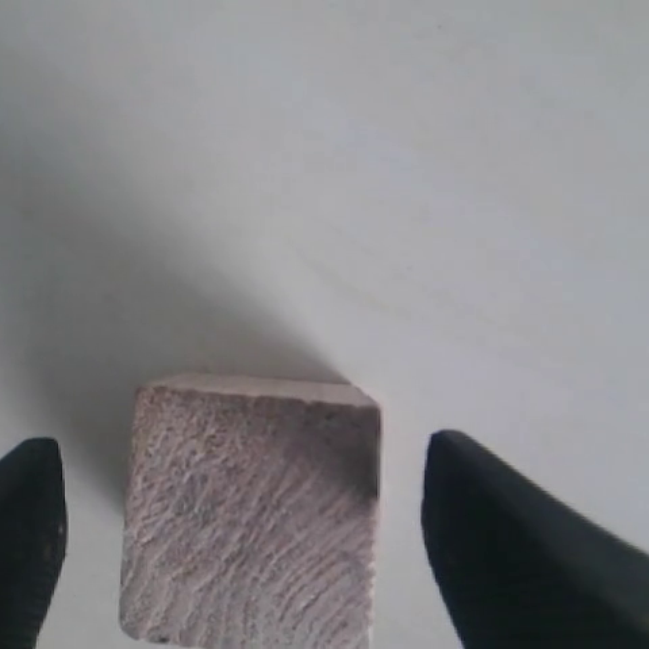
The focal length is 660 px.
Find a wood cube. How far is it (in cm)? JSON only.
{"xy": [254, 492], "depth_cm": 13.1}
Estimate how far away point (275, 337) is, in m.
0.185
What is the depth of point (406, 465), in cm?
18.0
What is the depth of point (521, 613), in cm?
8.5
